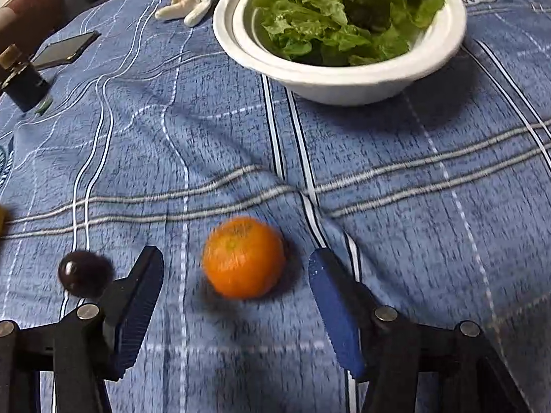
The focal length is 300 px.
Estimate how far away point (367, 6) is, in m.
0.15
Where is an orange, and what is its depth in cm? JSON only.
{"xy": [243, 250], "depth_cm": 11.1}
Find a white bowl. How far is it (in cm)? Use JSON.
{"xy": [363, 83], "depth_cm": 11.5}
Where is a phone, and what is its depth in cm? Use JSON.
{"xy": [61, 52], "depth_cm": 41.7}
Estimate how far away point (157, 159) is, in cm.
19.2
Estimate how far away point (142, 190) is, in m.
0.18
